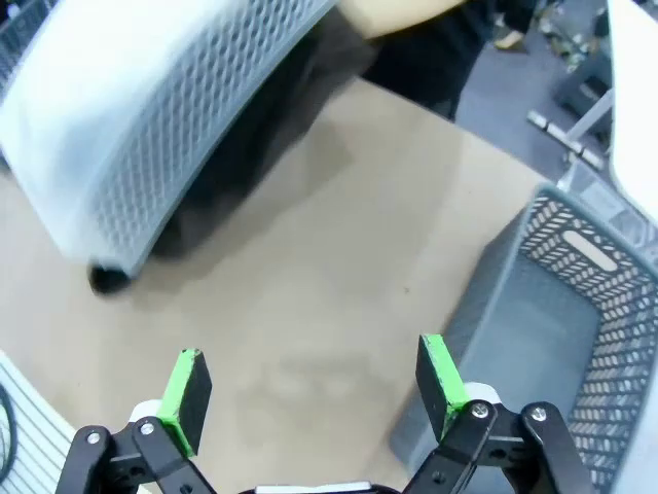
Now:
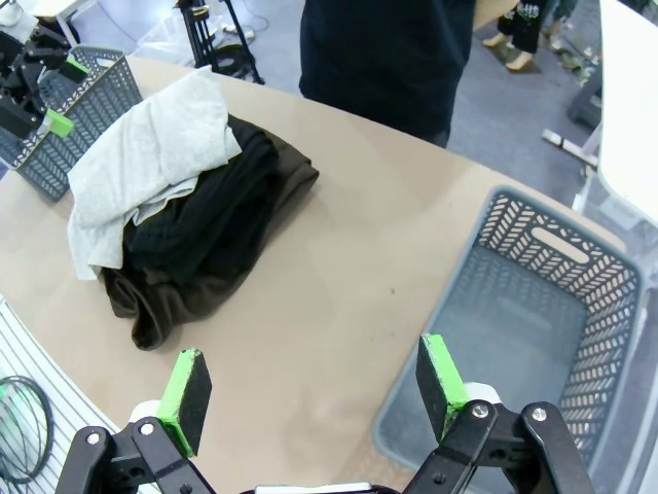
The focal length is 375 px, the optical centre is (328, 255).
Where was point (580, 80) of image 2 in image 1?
[567, 66]
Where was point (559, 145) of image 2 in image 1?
[544, 128]
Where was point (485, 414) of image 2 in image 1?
on the gripper
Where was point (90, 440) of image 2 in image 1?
on the gripper
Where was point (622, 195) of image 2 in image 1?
[632, 195]
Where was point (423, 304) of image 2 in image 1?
[440, 304]
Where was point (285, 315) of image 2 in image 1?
[284, 313]
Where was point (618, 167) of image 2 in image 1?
[629, 166]
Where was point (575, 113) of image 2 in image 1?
[561, 98]
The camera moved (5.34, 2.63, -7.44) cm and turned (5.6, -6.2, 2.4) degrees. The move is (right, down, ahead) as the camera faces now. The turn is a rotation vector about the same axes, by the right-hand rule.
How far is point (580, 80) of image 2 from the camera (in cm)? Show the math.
In image 1: (567, 66)
Lens distortion: too large to triangulate
Estimated depth ~ 191.1 cm
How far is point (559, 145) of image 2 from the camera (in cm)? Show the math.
In image 1: (544, 128)
Lens distortion: too large to triangulate
Estimated depth ~ 166.2 cm
